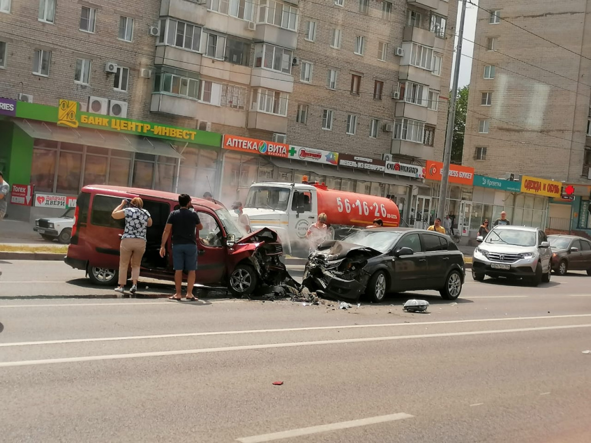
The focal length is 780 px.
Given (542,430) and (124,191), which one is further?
(124,191)

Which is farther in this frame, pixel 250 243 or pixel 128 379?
pixel 250 243

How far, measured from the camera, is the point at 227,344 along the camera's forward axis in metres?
9.10

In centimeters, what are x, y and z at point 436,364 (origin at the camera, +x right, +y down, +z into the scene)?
(161, 164, 894)

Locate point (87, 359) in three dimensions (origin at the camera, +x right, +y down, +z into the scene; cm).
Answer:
(-202, 134, 759)

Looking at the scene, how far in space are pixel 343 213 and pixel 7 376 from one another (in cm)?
1956

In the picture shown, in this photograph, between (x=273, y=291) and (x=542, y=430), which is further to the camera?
(x=273, y=291)

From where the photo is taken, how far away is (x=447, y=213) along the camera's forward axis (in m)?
53.3

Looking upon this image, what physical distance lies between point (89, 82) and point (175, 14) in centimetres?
562

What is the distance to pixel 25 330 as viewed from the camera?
29.5ft

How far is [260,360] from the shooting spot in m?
8.34

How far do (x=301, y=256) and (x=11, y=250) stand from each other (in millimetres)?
8304

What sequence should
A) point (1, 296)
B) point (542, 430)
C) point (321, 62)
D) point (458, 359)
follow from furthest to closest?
point (321, 62) → point (1, 296) → point (458, 359) → point (542, 430)

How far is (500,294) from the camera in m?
19.4

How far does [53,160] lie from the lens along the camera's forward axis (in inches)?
1339

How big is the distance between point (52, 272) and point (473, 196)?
140 feet

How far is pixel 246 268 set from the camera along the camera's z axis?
46.8 ft

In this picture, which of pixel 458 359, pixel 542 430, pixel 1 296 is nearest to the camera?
pixel 542 430

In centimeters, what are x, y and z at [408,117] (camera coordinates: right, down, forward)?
(760, -698, 5241)

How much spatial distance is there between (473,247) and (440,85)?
43.5 ft

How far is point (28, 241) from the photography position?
2538 cm

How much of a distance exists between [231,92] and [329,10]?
9.52m

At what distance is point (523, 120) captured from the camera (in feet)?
223
